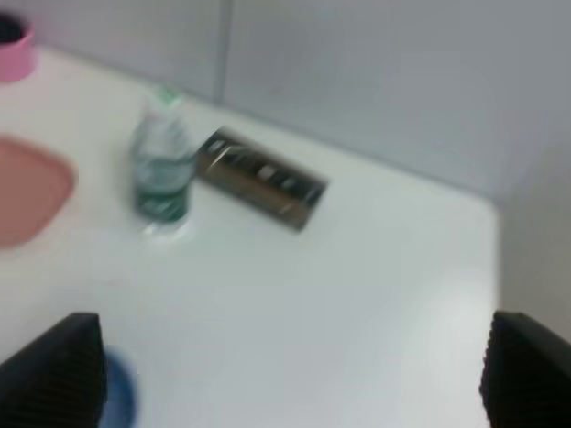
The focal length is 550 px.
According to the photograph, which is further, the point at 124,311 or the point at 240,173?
the point at 240,173

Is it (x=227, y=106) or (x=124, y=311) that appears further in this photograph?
(x=227, y=106)

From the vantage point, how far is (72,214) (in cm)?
60.2

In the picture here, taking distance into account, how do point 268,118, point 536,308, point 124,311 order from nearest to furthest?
1. point 124,311
2. point 268,118
3. point 536,308

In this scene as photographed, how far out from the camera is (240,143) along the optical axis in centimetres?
67.4

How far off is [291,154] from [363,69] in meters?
0.153

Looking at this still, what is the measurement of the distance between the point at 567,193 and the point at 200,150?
0.463 m

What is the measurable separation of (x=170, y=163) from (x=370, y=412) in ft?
0.984

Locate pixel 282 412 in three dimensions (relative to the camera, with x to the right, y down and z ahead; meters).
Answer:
(-0.003, 0.181, 0.505)

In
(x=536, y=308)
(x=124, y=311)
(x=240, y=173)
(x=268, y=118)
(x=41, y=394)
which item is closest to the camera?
(x=41, y=394)

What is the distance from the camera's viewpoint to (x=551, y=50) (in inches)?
22.40

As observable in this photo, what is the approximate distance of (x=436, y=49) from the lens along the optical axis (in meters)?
0.604

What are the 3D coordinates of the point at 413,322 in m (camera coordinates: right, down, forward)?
(0.139, 0.117, 0.601)

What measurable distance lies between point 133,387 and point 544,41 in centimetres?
51.0

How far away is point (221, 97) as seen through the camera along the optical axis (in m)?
0.749

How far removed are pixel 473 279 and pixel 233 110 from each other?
1.246 ft

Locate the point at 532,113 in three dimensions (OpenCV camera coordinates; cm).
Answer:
(27.7, -11.3, 63.0)

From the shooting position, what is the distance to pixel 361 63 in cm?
64.3

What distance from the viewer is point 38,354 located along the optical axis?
0.314ft

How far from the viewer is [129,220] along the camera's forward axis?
24.14 inches

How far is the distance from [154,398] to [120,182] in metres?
0.264

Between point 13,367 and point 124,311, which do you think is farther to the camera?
point 124,311

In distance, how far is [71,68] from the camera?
2.498 feet
